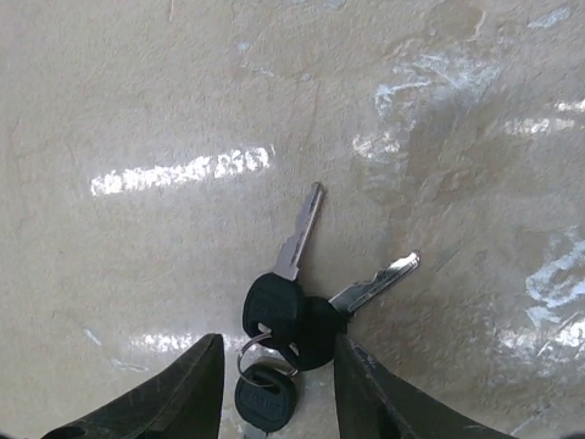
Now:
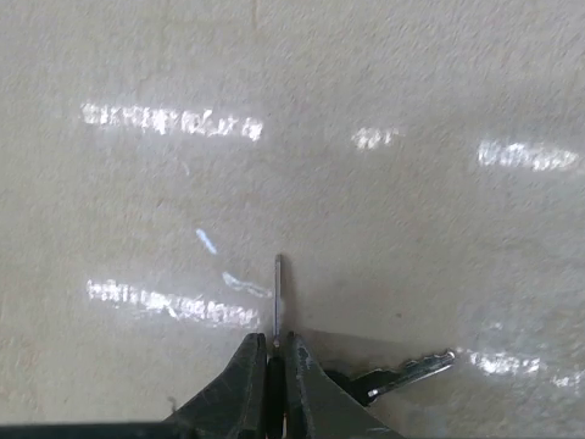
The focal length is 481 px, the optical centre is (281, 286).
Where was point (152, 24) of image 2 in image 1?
[13, 187]
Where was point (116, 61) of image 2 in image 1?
out of view
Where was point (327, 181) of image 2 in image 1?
[158, 276]
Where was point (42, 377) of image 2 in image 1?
out of view
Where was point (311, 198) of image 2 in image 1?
[151, 290]
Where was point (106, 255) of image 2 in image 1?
[30, 360]
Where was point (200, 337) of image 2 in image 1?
hidden
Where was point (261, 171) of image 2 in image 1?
[113, 277]
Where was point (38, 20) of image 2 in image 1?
out of view
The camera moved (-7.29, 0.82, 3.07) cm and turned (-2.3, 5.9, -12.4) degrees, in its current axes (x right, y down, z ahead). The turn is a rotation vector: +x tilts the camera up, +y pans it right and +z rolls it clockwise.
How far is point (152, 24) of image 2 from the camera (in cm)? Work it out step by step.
Same point in image 1: (13, 187)
Lens distortion: small
Without the rotation = (13, 187) rotated by (2.3, -5.9, 12.4) degrees = (-27, 94)
Parallax in x = -27 − 152 = -179 px
Pixels from centre = -27 − 281 = -308 px
Depth = (focal length × move right − pixels from centre × move ahead) / parallax = (481 × (-7.29) − (-308) × 3.07) / (-179) = (-3506.49 − (-945.56)) / (-179) = -2560.93 / (-179) = 14.3 cm
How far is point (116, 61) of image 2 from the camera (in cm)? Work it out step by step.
Same point in image 1: out of view, so can't triangulate
Depth by eye ≈ 14.7 cm
